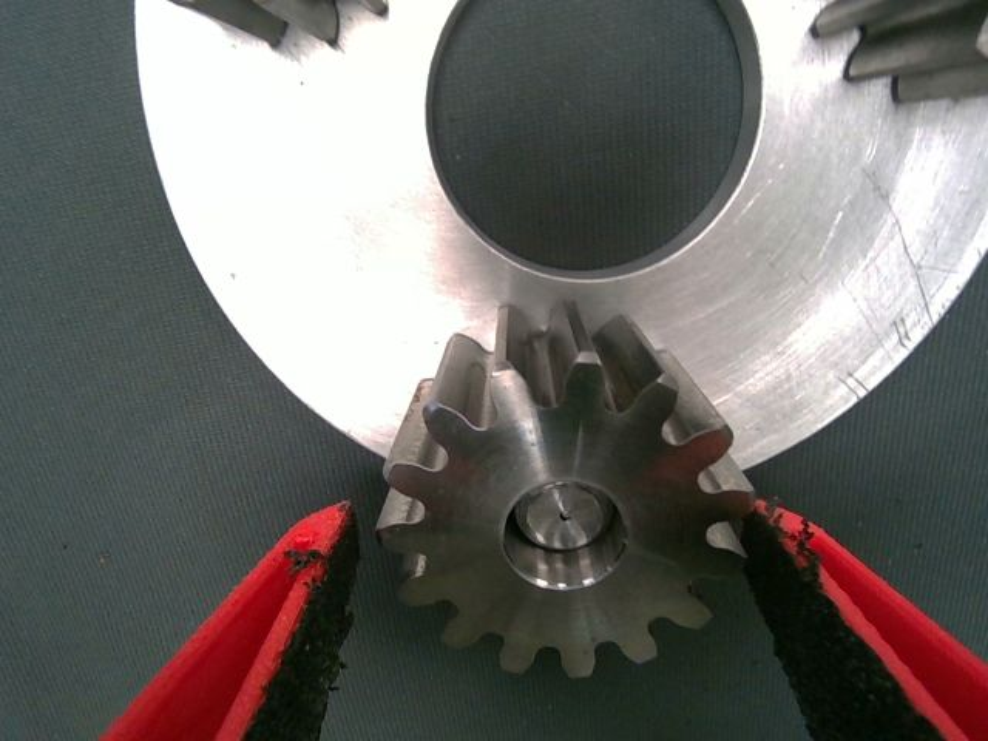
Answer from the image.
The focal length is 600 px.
What's the grasp width for the small gear at x=567, y=487? Roughly is fine. Say it as you would aloud. Five centimetres
Estimate, in the real 3D scene, the distance from the round steel plate at x=331, y=246 to the small gear at x=567, y=487. Roughly is fine. Say it as you would aloud. Five centimetres
